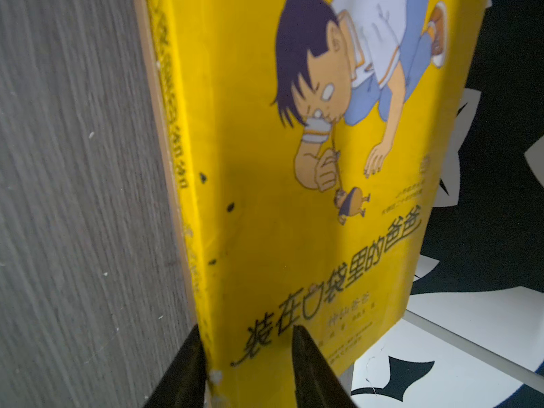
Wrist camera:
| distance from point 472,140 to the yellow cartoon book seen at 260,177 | 274mm. |
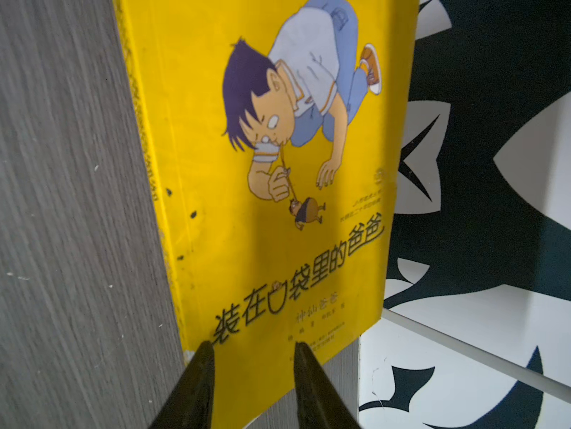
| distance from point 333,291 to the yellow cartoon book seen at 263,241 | 64mm. |
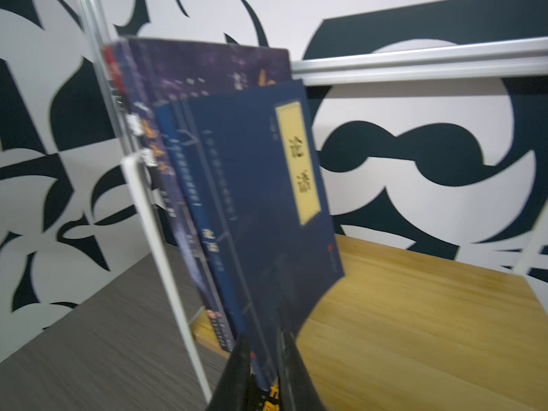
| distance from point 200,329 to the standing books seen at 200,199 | 142mm. |
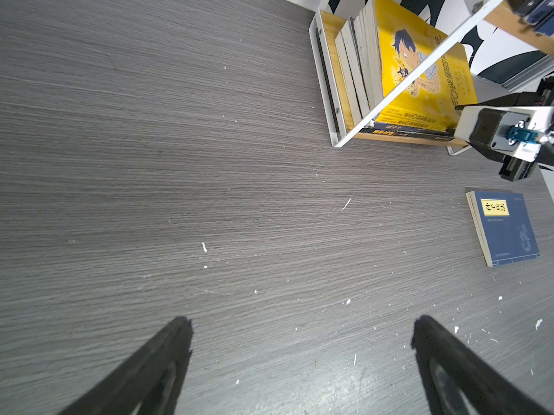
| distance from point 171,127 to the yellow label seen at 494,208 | 567mm. |
